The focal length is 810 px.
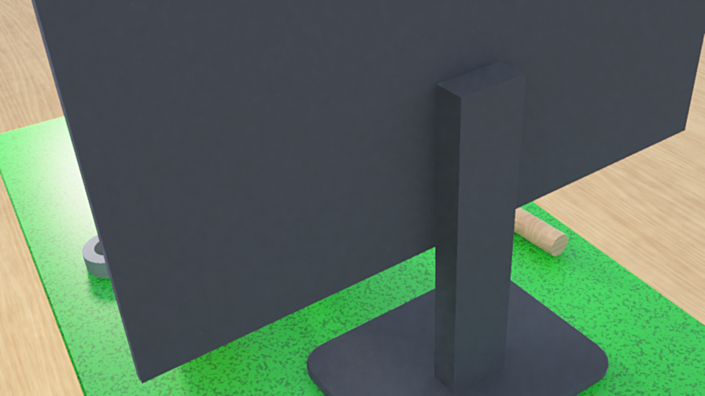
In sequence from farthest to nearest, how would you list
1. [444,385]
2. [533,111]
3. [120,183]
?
1. [444,385]
2. [533,111]
3. [120,183]

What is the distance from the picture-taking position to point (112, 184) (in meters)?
0.43

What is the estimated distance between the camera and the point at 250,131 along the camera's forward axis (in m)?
0.47

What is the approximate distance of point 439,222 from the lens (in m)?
0.59

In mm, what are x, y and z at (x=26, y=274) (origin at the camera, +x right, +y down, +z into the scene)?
(-793, 186, 1972)

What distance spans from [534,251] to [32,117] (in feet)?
7.34

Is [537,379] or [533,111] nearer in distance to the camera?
[533,111]

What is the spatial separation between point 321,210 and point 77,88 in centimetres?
18.2

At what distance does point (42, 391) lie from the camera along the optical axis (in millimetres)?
1649

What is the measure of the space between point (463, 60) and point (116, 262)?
10.02 inches

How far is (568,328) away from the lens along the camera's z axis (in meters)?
0.72

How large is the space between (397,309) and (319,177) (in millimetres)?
273

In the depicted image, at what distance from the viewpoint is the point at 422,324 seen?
0.73 metres

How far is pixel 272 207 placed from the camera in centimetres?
50.0

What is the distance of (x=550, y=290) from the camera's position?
2.547 feet

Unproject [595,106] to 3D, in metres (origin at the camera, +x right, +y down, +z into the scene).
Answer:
(0.191, -0.072, 0.638)

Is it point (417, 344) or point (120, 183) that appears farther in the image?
point (417, 344)

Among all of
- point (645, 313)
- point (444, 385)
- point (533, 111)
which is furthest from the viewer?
point (645, 313)

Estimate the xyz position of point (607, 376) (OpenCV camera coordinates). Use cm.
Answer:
(21.4, 15.0, 68.2)

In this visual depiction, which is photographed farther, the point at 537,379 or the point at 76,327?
the point at 76,327

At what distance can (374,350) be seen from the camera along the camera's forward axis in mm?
708

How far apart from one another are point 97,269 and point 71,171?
0.751ft

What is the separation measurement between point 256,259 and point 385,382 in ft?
0.72
